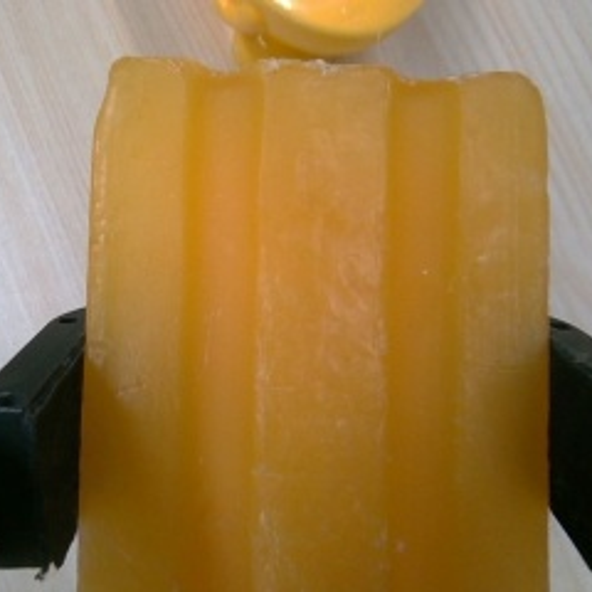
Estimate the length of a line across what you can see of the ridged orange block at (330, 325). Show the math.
True size ≈ 6.3 cm
Edges: (90, 325), (546, 325)
Size in the image = 546 - 90 = 456 px
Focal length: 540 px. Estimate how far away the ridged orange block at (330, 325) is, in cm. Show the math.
Distance from the camera = focal length × true size / size in the image = 540 × 6.3 / 456 = 7.5 cm
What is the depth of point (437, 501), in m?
0.07
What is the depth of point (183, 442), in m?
0.07
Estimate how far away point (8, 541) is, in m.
0.07
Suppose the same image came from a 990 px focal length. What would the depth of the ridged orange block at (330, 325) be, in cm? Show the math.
Distance from the camera = focal length × true size / size in the image = 990 × 6.3 / 456 = 13.7 cm
